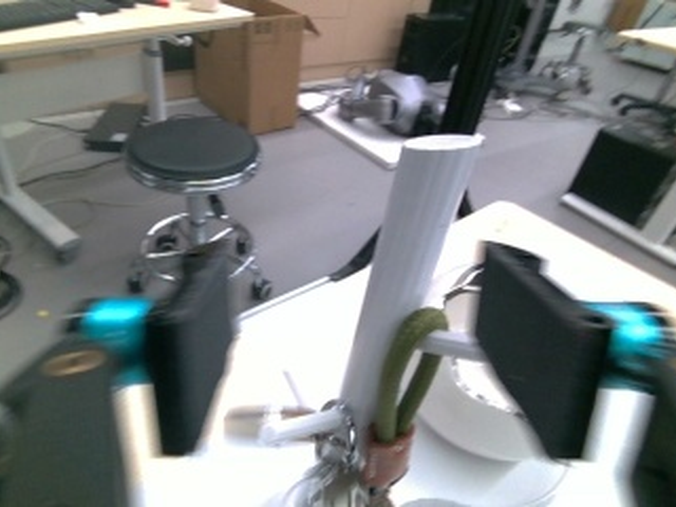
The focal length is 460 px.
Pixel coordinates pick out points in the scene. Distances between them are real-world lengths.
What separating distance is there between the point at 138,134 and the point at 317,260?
0.67m

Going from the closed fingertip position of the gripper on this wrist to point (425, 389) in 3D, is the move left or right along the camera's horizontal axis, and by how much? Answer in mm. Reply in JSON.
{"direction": "right", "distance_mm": 30}

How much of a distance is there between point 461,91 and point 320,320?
103.9 centimetres

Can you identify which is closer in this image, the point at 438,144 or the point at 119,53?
the point at 438,144

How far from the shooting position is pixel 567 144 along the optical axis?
2.63 m

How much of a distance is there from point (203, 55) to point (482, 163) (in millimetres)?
1469

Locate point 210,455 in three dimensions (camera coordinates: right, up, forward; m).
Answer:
(-0.087, -0.137, 0.306)

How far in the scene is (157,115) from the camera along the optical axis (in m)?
1.65

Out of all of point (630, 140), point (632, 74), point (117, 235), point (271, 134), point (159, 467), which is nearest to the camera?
point (159, 467)

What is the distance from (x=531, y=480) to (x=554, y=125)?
292.3 cm

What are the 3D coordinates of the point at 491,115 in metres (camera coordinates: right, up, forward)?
(0.927, 0.843, 2.844)

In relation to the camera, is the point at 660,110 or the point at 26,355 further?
the point at 660,110

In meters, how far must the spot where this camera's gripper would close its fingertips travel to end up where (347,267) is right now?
1.35

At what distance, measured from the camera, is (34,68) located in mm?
1372

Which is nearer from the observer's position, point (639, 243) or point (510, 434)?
point (510, 434)

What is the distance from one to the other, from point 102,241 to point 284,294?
61.1cm

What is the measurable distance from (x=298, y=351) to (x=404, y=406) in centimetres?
23.3

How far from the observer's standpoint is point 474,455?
323mm

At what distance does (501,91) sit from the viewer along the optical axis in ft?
10.29

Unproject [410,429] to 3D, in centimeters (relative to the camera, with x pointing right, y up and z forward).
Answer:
(3.0, -7.3, 19.0)

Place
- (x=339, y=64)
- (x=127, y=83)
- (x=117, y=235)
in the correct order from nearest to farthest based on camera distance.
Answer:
(x=117, y=235)
(x=127, y=83)
(x=339, y=64)

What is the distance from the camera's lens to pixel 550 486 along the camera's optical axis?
1.033ft

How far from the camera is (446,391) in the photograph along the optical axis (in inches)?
11.00

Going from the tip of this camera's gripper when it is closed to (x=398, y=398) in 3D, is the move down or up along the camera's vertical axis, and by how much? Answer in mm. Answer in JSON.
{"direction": "down", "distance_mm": 50}

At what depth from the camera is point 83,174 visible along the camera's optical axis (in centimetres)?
170.3

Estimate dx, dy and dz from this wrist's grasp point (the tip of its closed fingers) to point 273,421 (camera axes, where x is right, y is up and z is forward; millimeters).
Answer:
(-26, -52, 47)

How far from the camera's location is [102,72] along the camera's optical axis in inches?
59.81
